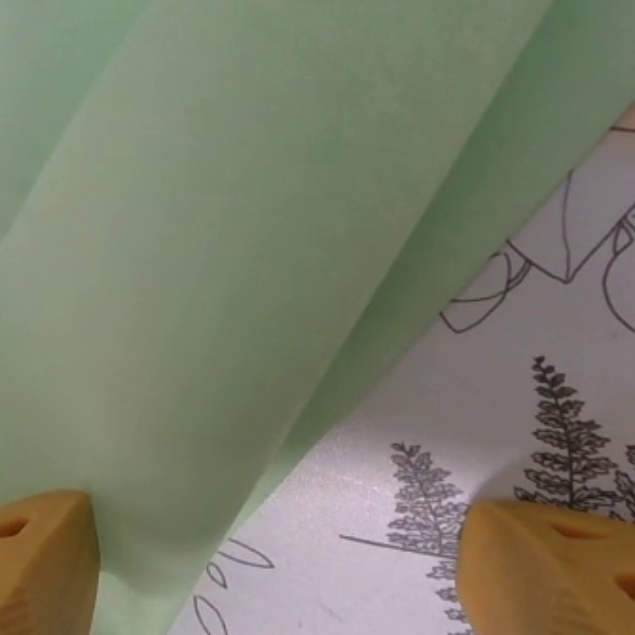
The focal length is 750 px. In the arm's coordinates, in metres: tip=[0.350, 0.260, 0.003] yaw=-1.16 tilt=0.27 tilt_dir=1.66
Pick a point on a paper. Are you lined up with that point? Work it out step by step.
Paper: pixel (258, 124)
Where the gripper would land: (296, 516)
Error right in the picture ~ -0.004 m
Error up in the picture ~ 0.051 m
Picture right, in the arm's axes = (cos(yaw), sin(yaw)) = (cos(-1.16), sin(-1.16)) = (0.399, -0.917)
Picture up, in the arm's axes = (-sin(yaw), cos(yaw)) = (0.917, 0.399)
Move = error right * picture right + error up * picture up = -0.004 * (0.399, -0.917) + 0.051 * (0.917, 0.399) = (0.045, 0.024) m
Goal = tip + move = (0.350, 0.260) + (0.045, 0.024) = (0.395, 0.284) m
Distance to move = sqrt(0.045**2 + 0.024**2) = 0.051 m
Lined up (within 0.02 m)? 0.051 >= 0.02, so no
